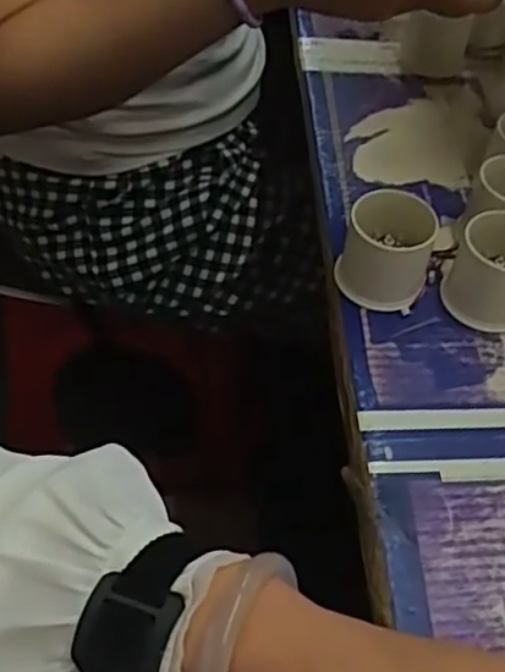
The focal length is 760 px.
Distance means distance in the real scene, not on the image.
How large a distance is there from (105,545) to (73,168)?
1.456ft

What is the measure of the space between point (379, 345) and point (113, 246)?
32.1cm

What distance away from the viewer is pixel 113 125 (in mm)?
650

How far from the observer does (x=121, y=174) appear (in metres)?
0.669

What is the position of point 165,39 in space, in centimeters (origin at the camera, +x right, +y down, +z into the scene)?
(-5.5, -18.9, 49.6)

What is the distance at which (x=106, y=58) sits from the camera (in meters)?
0.508

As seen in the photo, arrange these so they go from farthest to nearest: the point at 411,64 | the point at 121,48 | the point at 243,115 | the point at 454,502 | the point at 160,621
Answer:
the point at 243,115, the point at 411,64, the point at 121,48, the point at 454,502, the point at 160,621

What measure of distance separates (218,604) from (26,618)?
74 mm

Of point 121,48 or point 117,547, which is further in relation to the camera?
point 121,48

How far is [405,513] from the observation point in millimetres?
373

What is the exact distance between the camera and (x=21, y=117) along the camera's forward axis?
559mm

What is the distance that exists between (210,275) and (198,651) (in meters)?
0.476

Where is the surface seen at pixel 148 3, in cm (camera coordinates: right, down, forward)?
(-6.2, -20.0, 46.8)

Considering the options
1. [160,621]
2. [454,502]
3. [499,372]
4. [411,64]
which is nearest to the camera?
[160,621]

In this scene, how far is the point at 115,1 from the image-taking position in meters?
0.480

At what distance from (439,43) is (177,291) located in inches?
12.23

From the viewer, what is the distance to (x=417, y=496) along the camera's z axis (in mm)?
380

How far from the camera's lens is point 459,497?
0.381m

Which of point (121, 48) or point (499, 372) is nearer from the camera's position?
point (499, 372)

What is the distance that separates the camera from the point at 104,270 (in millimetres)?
683

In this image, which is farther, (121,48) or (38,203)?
(38,203)

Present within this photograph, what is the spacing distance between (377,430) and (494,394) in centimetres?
7.5

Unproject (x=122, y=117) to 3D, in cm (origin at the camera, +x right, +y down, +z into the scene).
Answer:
(-10.7, -18.2, 64.9)
